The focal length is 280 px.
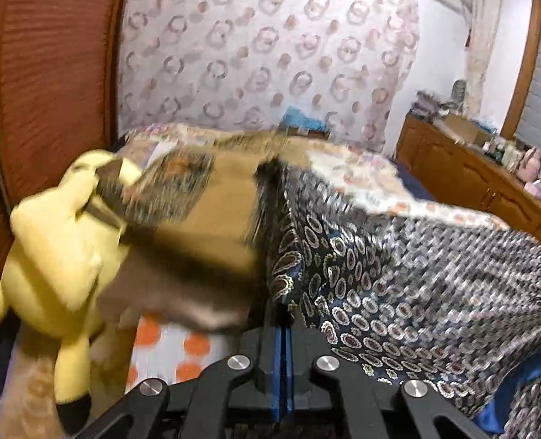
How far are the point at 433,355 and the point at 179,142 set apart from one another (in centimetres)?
109.8

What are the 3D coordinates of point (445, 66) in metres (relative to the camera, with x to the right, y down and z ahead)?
(1.401, -1.291, 1.744)

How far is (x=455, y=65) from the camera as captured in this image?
5.654 feet

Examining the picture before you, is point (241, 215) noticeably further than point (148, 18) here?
No

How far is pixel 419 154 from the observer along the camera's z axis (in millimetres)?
1872

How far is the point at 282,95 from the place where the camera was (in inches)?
73.36

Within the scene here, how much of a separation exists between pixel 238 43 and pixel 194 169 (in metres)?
1.77

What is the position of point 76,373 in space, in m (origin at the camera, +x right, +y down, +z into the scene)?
(-0.286, 0.215, 0.293)

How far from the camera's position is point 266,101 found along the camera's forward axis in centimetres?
187.8

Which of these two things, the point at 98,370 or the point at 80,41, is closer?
the point at 98,370

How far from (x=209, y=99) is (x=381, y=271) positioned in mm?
1914

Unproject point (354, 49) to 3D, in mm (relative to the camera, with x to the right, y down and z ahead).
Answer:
(578, -1225, 1697)

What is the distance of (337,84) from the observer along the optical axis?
1839mm

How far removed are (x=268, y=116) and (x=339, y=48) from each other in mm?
722

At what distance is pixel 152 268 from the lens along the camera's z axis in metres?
0.21

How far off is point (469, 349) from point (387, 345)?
0.230ft

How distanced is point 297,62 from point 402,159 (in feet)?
3.66

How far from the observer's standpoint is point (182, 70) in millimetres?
1690

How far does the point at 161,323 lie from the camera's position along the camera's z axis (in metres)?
0.19

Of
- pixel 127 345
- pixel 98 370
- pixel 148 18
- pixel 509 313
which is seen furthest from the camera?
pixel 148 18

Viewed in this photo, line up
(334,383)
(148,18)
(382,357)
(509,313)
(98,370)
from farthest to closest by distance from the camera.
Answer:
1. (148,18)
2. (98,370)
3. (509,313)
4. (382,357)
5. (334,383)

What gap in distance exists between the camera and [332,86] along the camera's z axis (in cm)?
184.7

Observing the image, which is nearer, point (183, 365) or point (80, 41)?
point (183, 365)
